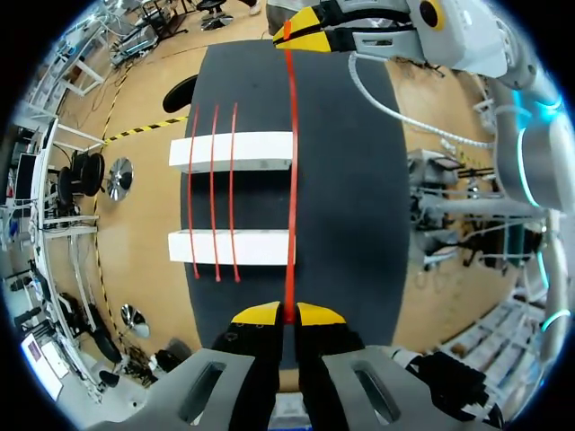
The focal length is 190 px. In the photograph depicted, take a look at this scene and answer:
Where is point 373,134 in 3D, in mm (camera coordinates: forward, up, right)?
(506, 272, 252)

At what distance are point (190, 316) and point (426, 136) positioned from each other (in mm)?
2670

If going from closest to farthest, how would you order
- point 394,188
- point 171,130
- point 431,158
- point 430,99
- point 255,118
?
point 255,118
point 394,188
point 431,158
point 171,130
point 430,99

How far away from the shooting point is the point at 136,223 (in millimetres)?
1147

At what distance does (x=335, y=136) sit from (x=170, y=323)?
176.6cm

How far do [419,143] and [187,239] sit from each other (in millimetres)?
1912

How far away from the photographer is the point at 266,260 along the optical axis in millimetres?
380

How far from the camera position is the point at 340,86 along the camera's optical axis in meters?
0.486

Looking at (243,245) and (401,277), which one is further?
(401,277)

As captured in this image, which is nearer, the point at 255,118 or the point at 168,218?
the point at 255,118

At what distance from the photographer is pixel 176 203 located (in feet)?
3.875

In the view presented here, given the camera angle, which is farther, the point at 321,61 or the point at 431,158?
the point at 431,158

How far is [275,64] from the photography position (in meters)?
0.459

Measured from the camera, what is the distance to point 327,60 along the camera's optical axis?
1.558ft

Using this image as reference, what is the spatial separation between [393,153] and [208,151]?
52.6 centimetres

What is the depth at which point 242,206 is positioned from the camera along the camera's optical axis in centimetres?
47.9

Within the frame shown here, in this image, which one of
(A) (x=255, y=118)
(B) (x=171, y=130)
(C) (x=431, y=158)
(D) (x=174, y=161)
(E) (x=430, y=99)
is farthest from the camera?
(E) (x=430, y=99)

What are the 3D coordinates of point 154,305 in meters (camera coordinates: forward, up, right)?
(1.193, -0.714, -1.173)

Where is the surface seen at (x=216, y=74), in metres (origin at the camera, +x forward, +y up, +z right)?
(0.441, 0.474, -0.241)

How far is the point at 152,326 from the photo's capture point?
1195 mm

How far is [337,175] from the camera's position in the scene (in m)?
0.501

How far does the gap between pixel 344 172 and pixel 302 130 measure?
16.6 cm

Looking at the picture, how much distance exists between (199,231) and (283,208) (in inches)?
8.67
